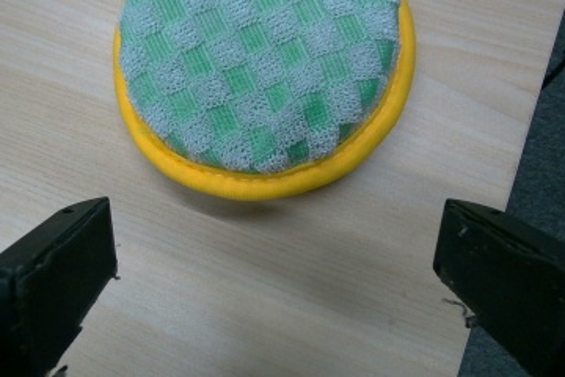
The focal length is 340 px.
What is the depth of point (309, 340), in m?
0.132
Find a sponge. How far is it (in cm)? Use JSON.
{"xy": [262, 87], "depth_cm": 11.7}
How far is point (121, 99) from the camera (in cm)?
13.7
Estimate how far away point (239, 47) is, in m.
0.120
